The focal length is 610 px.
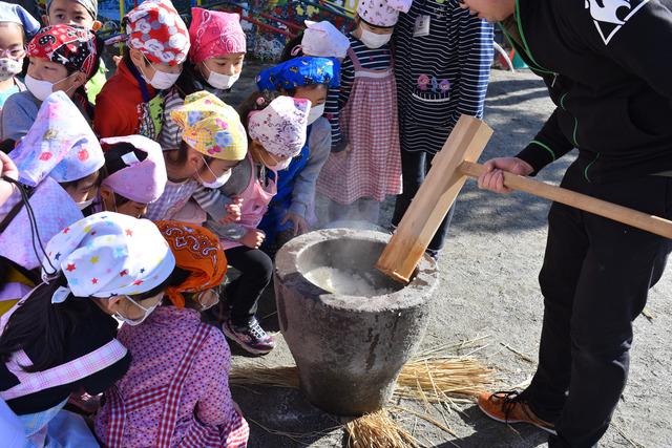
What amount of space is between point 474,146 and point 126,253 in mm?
1391

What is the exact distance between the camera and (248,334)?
313 centimetres

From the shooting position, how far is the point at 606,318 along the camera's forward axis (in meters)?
2.15

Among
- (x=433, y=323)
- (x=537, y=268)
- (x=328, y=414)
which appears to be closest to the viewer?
(x=328, y=414)

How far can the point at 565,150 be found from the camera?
2.56m

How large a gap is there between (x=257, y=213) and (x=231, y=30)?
3.00ft

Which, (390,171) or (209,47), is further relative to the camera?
(390,171)

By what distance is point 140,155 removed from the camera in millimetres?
2373

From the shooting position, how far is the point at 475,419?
289 cm

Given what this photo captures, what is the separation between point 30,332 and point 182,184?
1.07 metres

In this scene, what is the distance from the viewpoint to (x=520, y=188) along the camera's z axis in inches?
87.4

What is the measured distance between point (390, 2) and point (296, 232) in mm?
1337

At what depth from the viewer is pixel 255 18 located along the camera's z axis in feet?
26.2

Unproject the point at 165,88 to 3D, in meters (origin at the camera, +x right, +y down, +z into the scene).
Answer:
(-0.81, -0.64, 2.92)

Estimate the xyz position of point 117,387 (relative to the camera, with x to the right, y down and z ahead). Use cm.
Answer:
(-76, 57, 214)

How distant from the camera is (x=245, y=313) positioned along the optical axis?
3111 mm

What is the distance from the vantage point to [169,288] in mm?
2191

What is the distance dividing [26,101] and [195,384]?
58.6 inches

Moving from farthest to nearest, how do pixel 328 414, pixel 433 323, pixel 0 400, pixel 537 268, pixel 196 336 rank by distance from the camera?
pixel 537 268, pixel 433 323, pixel 328 414, pixel 196 336, pixel 0 400

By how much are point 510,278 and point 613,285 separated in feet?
6.36

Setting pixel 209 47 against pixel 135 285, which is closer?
pixel 135 285

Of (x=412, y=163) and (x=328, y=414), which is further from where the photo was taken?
(x=412, y=163)

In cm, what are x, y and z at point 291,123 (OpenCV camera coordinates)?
(-20, -46, 279)
